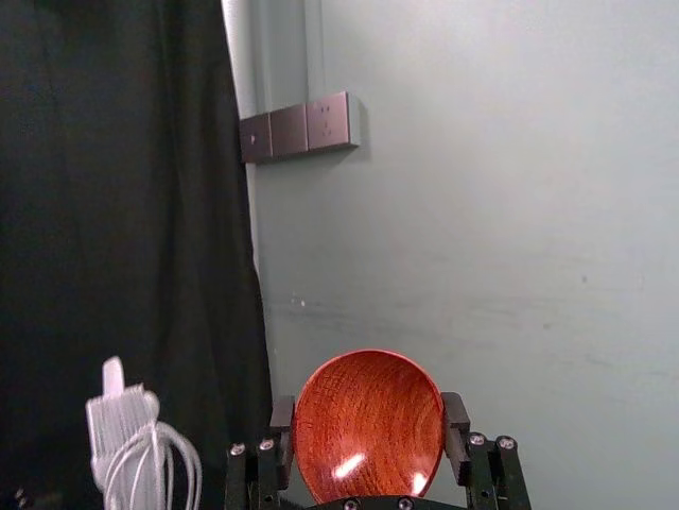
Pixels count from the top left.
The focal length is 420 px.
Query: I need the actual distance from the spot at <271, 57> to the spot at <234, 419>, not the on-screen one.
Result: 749 mm
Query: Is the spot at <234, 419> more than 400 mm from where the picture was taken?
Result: Yes
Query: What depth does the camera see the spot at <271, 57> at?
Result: 823 mm
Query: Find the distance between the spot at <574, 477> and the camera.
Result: 599 mm
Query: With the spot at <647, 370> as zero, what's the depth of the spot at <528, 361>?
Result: 81 mm
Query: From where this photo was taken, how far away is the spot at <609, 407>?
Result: 566 mm
